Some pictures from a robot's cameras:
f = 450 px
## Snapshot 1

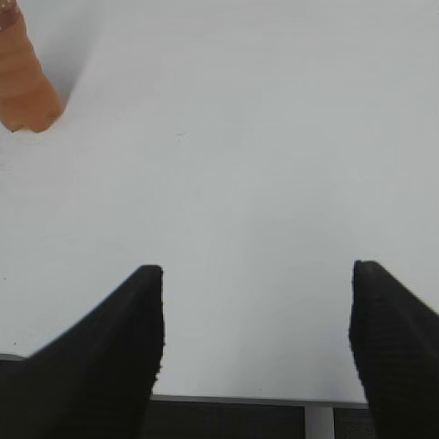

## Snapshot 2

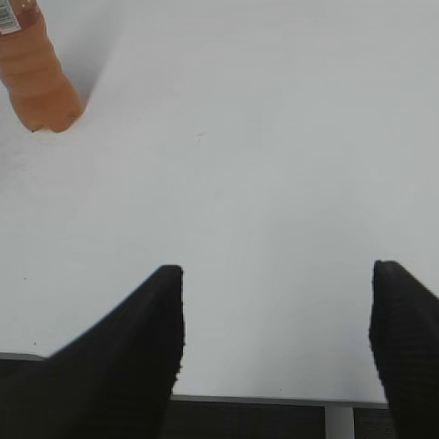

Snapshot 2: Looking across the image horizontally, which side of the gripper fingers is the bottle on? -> left
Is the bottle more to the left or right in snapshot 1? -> left
